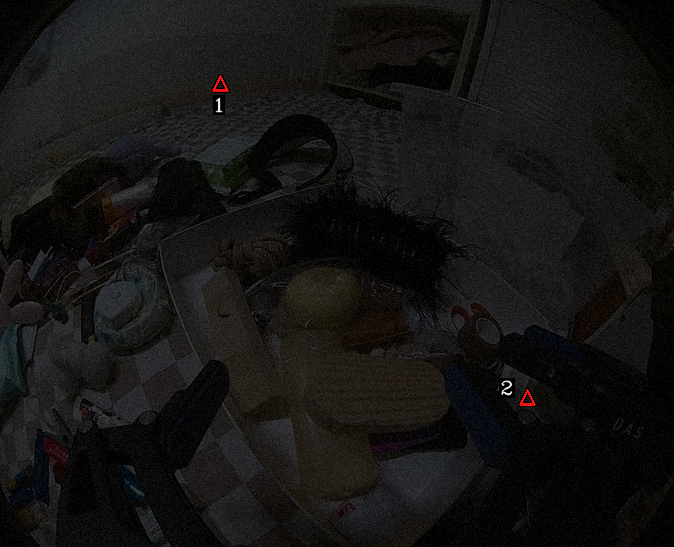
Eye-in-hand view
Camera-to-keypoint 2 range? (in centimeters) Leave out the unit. 19.8
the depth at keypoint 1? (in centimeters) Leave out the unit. 83.3
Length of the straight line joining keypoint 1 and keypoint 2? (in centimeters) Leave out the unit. 144.6
